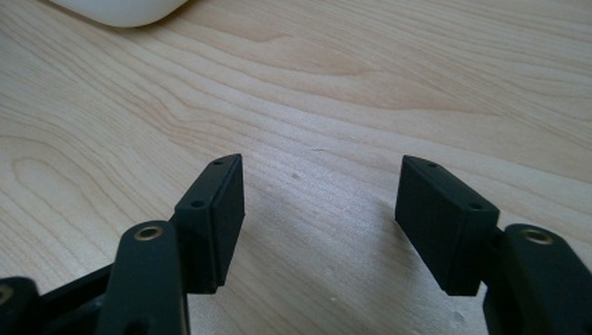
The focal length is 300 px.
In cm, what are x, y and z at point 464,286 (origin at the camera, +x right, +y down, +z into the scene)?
(4.0, 2.9, 7.2)

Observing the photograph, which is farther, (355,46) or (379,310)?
(355,46)

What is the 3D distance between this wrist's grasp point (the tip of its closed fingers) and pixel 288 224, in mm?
18

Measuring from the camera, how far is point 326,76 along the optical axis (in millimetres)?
147

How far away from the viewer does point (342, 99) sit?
0.458ft

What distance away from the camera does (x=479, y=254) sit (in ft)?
0.226

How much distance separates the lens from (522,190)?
0.113 metres

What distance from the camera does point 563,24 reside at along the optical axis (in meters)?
0.159

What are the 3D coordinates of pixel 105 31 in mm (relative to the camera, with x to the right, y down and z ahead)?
(-110, -78, 174)

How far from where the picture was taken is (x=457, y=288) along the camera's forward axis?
0.072 metres

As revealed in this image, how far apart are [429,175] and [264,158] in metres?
0.066

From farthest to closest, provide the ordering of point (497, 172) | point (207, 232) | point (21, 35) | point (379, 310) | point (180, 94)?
point (21, 35)
point (180, 94)
point (497, 172)
point (379, 310)
point (207, 232)

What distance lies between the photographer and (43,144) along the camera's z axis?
0.134m

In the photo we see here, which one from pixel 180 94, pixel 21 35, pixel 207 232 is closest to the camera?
pixel 207 232

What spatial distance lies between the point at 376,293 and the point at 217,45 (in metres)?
0.142

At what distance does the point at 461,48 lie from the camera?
153mm

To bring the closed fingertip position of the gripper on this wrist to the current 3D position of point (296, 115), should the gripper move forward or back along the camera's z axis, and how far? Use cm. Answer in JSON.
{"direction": "forward", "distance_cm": 2.4}

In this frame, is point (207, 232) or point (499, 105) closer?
point (207, 232)

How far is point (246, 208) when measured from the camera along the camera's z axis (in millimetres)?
115

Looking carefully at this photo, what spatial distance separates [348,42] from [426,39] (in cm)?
4.1

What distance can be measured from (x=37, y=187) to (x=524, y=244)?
0.165 m

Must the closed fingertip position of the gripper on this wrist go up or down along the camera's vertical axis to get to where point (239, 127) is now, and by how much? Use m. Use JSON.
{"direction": "up", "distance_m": 0.024}

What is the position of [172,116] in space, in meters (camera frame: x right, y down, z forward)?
(-0.056, -0.023, 0.139)

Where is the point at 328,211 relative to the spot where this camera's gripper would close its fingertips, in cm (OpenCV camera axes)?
(0.4, 1.0, 0.1)

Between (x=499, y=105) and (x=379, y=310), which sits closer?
(x=379, y=310)

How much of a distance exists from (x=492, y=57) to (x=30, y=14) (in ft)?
0.871

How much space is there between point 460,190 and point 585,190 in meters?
0.079
